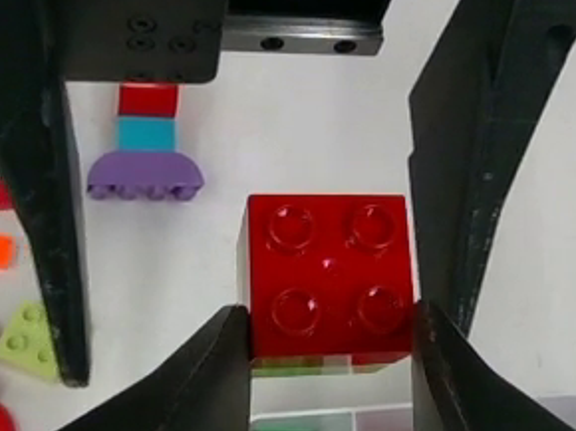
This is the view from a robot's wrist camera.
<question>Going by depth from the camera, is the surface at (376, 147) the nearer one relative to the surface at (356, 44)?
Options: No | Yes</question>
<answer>No</answer>
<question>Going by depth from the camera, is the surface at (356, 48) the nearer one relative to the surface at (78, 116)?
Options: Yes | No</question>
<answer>Yes</answer>
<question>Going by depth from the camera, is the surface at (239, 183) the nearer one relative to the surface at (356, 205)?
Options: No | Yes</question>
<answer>No</answer>
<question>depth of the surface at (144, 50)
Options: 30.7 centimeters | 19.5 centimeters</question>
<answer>19.5 centimeters</answer>
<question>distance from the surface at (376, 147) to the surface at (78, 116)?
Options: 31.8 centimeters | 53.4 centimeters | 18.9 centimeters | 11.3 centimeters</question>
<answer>18.9 centimeters</answer>
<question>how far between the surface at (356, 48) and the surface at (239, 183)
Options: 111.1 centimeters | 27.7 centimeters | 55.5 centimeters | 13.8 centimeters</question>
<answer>27.7 centimeters</answer>
